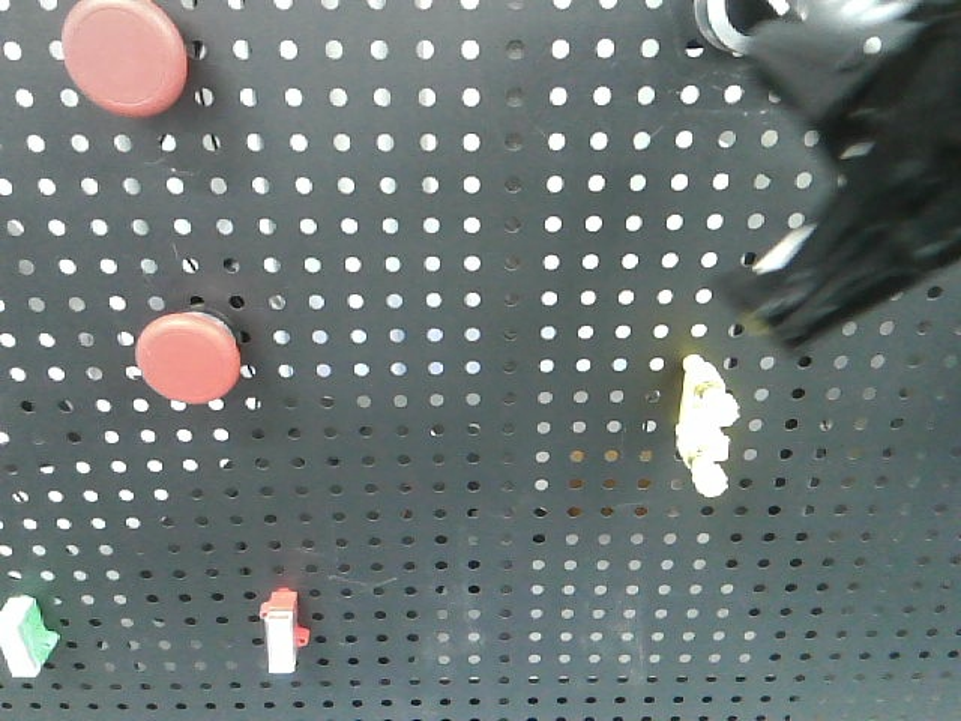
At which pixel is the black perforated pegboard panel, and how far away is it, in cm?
(338, 377), 31.5 cm
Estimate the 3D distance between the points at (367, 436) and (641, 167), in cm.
16.2
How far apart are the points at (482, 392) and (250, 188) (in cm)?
12.6
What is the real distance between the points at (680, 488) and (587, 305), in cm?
10.5
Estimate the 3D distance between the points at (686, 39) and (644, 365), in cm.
12.8
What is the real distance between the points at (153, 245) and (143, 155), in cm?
3.4
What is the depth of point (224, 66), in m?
0.261
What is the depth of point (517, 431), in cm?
33.1
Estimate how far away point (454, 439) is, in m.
0.331
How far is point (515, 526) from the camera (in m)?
0.354
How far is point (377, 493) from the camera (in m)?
0.343
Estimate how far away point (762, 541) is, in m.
0.361
